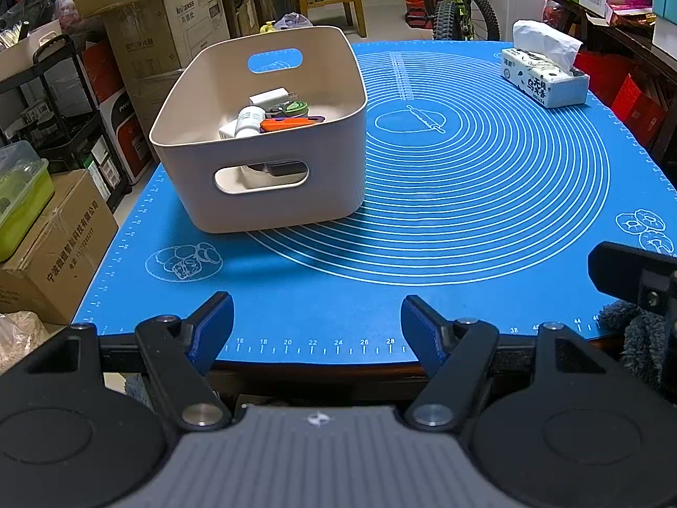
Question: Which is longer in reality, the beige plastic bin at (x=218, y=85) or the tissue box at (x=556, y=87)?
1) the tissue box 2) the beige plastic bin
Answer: 2

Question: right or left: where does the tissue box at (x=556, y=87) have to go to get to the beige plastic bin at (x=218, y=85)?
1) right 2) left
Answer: 2

